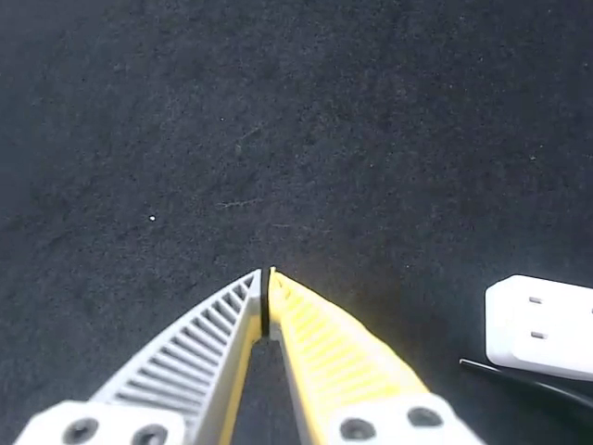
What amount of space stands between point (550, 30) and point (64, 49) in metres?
0.255

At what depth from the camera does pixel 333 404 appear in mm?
81

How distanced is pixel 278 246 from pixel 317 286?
0.080ft

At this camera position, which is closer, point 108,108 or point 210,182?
point 210,182

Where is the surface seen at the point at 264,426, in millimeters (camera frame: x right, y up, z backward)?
(-8, -79, -160)

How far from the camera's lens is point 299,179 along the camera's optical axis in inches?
7.59

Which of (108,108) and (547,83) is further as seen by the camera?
(108,108)

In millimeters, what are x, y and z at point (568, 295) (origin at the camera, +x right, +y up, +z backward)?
(98, -27, -147)

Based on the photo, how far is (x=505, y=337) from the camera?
144 millimetres

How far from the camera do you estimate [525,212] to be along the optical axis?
17.7 cm

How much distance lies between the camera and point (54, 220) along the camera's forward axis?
0.200 metres

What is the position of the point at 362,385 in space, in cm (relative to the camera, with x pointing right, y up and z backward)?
(1.5, -3.4, -8.4)

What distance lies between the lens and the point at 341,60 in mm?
213

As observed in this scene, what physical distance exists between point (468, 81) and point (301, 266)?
0.391ft

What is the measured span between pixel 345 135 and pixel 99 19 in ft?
0.520

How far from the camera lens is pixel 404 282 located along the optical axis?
0.566 ft

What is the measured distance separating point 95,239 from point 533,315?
18.0cm

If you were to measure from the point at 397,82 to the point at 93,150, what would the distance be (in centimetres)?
15.3

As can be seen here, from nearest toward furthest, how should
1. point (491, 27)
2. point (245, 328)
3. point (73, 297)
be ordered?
point (245, 328), point (73, 297), point (491, 27)

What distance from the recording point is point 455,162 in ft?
0.616

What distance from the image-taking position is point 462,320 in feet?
0.543

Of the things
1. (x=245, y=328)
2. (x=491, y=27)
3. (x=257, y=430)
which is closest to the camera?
(x=245, y=328)

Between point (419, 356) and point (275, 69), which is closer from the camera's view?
point (419, 356)
